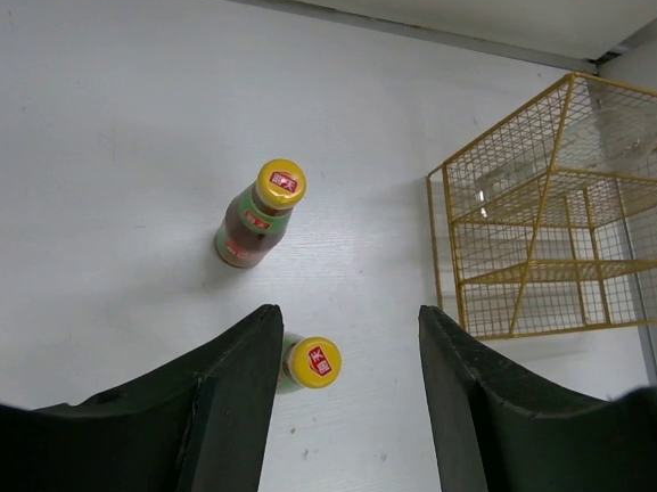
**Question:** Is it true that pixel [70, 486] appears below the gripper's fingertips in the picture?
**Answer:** Yes

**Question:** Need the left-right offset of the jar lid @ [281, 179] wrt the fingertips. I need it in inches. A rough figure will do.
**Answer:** Left: 2 inches

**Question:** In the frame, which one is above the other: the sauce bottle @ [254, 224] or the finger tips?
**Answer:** The sauce bottle @ [254, 224]

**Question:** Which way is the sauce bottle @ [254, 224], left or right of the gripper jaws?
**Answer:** Left

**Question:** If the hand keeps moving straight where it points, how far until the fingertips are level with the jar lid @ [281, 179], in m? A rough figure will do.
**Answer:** About 0.15 meters

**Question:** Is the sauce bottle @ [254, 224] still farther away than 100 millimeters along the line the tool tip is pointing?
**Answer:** Yes

